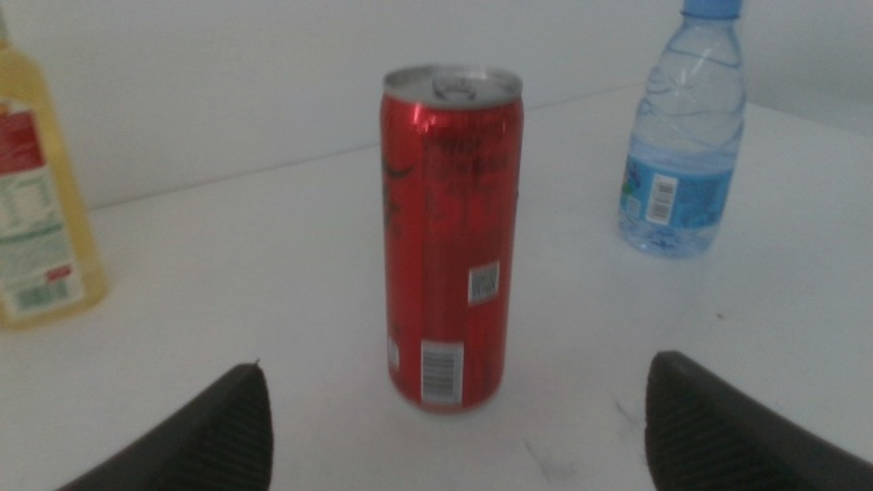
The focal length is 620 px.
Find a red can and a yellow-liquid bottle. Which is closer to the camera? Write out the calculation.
Red can: at (453, 115), depth ≈ 21.3 cm
Yellow-liquid bottle: at (52, 280), depth ≈ 32.8 cm
Compare the depths: 21.3 < 32.8
Closer: red can
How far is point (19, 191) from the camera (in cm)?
30.0
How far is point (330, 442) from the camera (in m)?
0.277
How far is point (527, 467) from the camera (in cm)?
26.6
